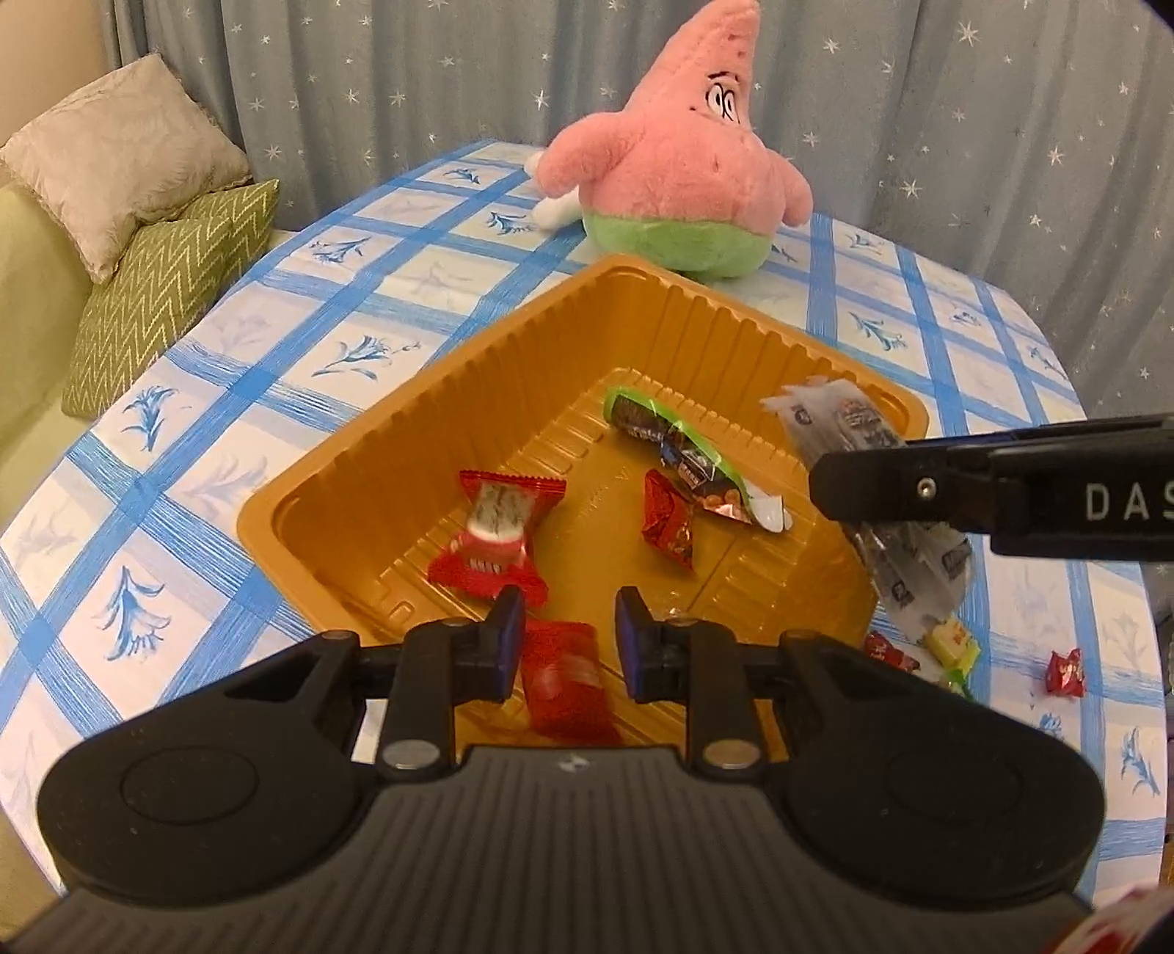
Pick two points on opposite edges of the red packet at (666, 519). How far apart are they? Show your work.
Real size ≈ 2.3 cm
Endpoints: (644, 519), (691, 519)
Apparent size = 691 - 644 = 47 px
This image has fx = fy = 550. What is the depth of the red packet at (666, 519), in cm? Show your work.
Depth = focal length · real size / apparent size = 550 · 2.3 / 47 = 26.9 cm
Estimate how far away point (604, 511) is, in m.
0.277
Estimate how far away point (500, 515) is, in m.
0.235
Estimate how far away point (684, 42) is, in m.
0.320
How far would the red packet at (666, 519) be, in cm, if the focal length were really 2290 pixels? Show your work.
Depth = focal length · real size / apparent size = 2290 · 2.3 / 47 = 112.1 cm
